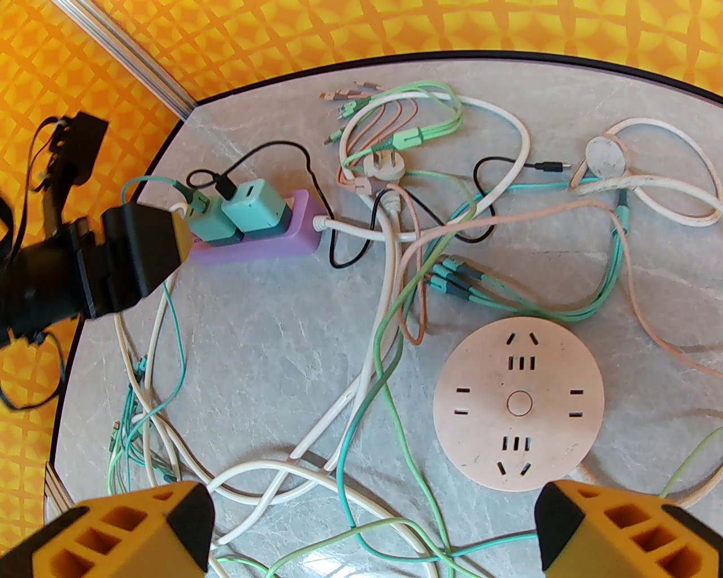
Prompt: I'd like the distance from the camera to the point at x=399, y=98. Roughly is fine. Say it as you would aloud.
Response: thirty-four centimetres

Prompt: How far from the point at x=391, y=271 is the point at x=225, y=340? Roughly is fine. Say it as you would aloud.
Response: seventeen centimetres

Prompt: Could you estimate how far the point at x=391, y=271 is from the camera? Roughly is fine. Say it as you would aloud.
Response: twenty-six centimetres

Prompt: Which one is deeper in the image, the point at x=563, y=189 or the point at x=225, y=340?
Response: the point at x=225, y=340

